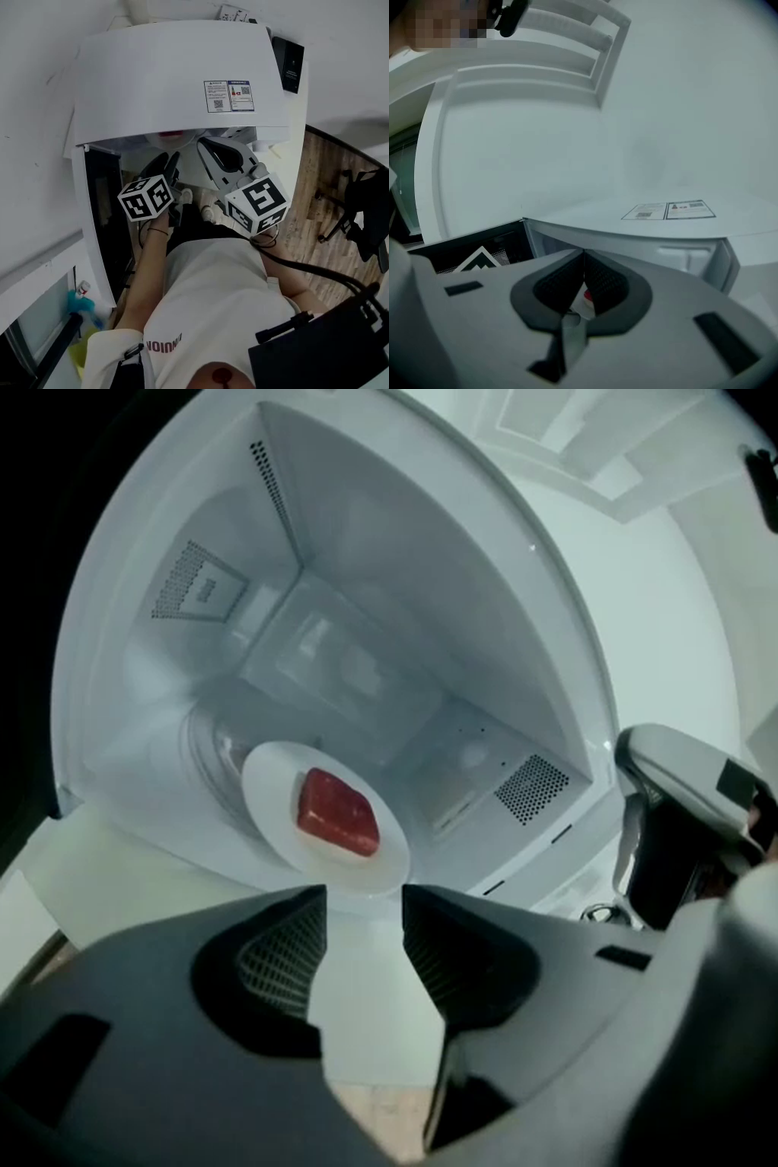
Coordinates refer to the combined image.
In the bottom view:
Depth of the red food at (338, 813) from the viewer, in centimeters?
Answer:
approx. 15.0 centimeters
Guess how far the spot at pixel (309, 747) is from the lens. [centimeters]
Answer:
approx. 20.6 centimeters
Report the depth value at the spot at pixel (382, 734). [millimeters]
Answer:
approx. 361 millimeters
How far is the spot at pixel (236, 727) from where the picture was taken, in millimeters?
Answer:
approx. 173 millimeters
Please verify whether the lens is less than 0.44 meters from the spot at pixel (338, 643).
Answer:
yes
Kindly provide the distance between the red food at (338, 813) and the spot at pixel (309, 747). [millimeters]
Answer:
approx. 87 millimeters
